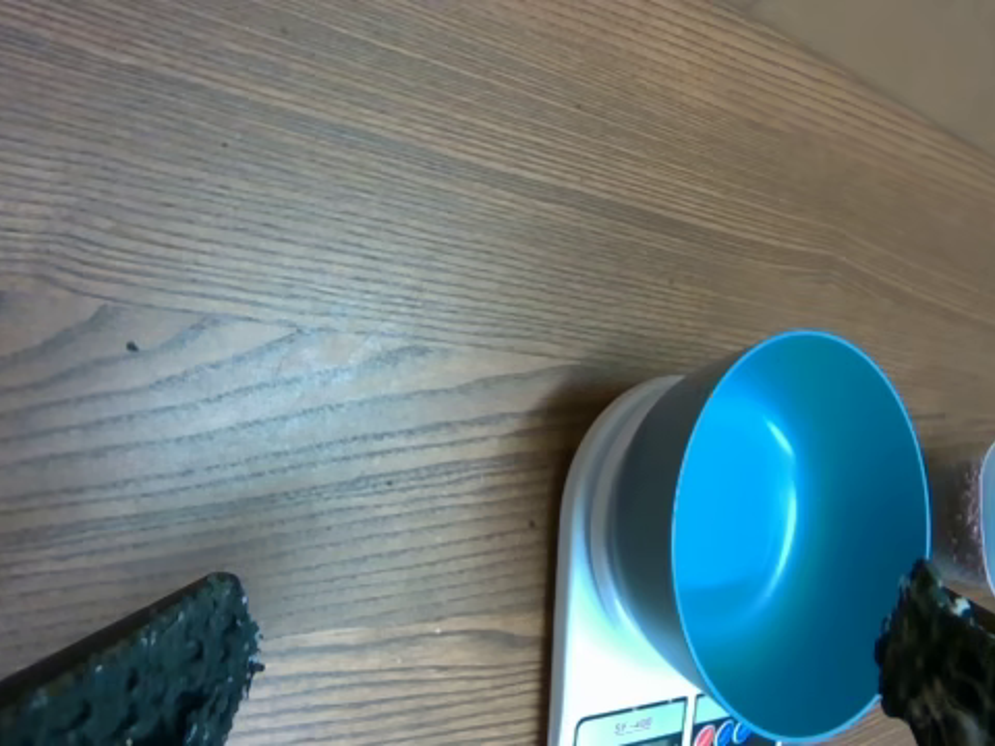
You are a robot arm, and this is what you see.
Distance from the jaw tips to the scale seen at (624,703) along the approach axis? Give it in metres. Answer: Roughly 0.144 m ahead of the tips.
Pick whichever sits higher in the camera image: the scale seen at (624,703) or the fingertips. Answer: In the camera image, the fingertips appear higher than the scale seen at (624,703).
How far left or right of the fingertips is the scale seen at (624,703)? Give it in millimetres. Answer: For the scale seen at (624,703): 20 mm to the right.
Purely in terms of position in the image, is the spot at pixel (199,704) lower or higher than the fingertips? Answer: In the image, the spot at pixel (199,704) appears lower than the fingertips.
